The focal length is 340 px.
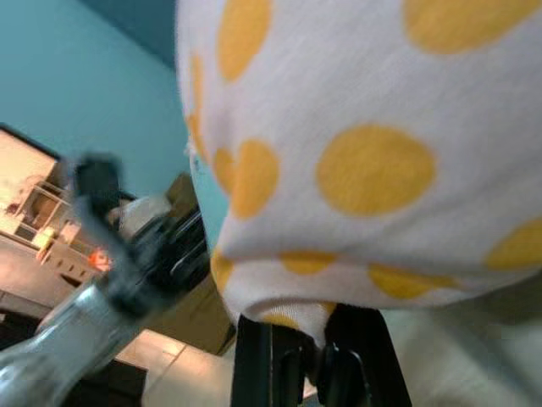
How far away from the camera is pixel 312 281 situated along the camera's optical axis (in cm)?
6.1

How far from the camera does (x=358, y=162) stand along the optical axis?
72 mm

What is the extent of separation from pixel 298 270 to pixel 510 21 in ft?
0.152

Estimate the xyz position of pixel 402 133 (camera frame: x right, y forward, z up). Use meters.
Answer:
(0.028, 0.072, 0.014)

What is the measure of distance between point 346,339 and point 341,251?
2.1 cm

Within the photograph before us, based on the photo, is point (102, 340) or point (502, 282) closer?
point (502, 282)

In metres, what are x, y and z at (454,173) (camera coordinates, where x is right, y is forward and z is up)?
(0.040, 0.074, 0.006)

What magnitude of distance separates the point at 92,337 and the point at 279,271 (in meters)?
0.236

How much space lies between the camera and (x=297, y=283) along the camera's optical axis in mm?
61

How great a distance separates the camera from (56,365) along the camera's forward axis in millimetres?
233

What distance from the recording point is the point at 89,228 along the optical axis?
0.799 feet

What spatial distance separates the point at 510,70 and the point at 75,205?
26.1 centimetres

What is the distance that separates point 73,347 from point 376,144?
258 mm

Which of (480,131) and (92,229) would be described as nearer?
(480,131)

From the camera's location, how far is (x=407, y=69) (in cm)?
7.0

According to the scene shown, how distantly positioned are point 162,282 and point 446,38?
220mm

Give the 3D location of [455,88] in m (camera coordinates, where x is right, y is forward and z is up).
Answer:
(0.037, 0.069, 0.022)

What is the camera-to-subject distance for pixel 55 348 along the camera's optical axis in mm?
235

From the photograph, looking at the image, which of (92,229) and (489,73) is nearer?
(489,73)

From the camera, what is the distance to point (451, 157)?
2.89 inches

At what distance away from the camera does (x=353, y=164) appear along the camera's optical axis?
72mm
